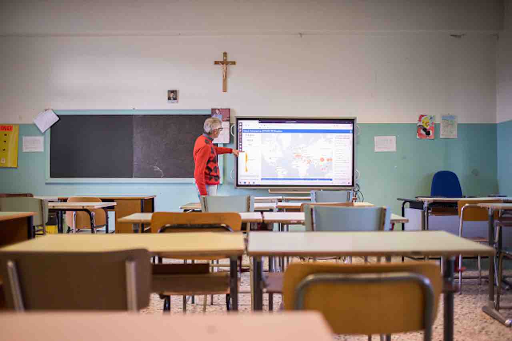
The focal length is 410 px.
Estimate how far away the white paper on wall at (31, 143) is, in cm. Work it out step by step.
Opposite edges: (22, 144), (44, 144)
Actual size ≈ 30.8 cm
Size in the image = 44 - 22 = 22 px
Depth = focal length · actual size / size in the image = 410 · 30.8 / 22 = 574.0 cm
